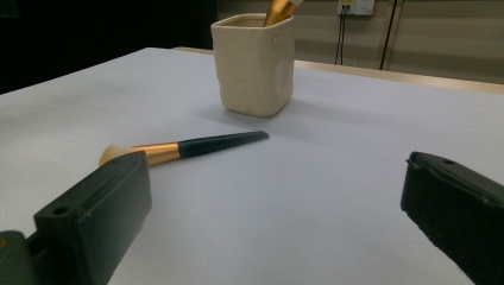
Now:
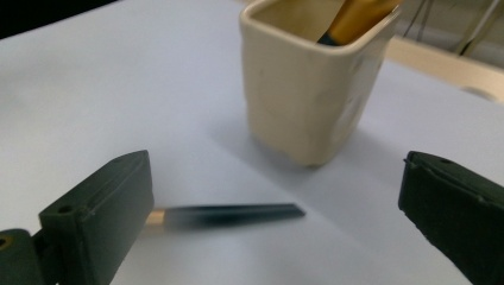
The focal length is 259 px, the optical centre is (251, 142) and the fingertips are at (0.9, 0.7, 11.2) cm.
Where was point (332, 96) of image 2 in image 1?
[268, 56]
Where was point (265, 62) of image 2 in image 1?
[229, 46]
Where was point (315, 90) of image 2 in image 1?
[258, 53]
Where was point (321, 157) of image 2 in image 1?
[272, 105]
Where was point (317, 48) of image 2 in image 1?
[255, 27]
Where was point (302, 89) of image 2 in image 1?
[251, 55]
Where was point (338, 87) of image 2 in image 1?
[270, 49]
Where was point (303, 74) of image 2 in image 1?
[250, 44]
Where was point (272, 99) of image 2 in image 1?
[236, 69]
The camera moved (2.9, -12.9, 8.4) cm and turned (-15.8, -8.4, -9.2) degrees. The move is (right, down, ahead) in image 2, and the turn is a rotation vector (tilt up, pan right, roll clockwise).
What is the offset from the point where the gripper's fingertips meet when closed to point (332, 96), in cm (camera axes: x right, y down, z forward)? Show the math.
Same point in image 1: (268, 56)
Lens distortion: small
Without the rotation = (268, 56) rotated by (15.8, 8.4, 9.2) degrees = (335, -29)
Disparity in y = -29 - 96 = -125 px
Pixels from centre = -29 - 142 = -171 px
Depth = (focal length * move down - pixels from centre * move ahead) / disparity = (259 * (-12.9) - (-171) * 8.4) / (-125) = (-3341.1 - (-1436.4)) / (-125) = -1904.7 / (-125) = 15.2 cm
Right of the camera = (x - centre x) * depth / focal length = (332 - 251) * 15.2 / 259 = 4.8 cm
Down from the camera = (y - centre y) * depth / focal length = (96 - 142) * 15.2 / 259 = -2.7 cm
Offset = (right, down, depth) - fingertips = (4.8, -2.7, 15.2) - (0.9, 0.7, 11.2) = (3.9, -3.4, 4.0) cm
Is that point where the fingertips would close? no
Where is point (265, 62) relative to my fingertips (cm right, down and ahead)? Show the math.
Same point in image 1: (229, 46)
Lens distortion: small
Without the rotation = (229, 46) rotated by (15.8, 8.4, 9.2) degrees = (291, -47)
Disparity in y = -47 - 62 = -109 px
Pixels from centre = -47 - 142 = -189 px
Depth = (focal length * move down - pixels from centre * move ahead) / disparity = (259 * (-12.9) - (-189) * 8.4) / (-109) = (-3341.1 - (-1587.6)) / (-109) = -1753.5 / (-109) = 16.1 cm
Right of the camera = (x - centre x) * depth / focal length = (265 - 251) * 16.1 / 259 = 0.9 cm
Down from the camera = (y - centre y) * depth / focal length = (62 - 142) * 16.1 / 259 = -5.0 cm
Offset = (right, down, depth) - fingertips = (0.9, -5.0, 16.1) - (0.9, 0.7, 11.2) = (0.0, -5.7, 4.9) cm
Is that point where the fingertips would close? no
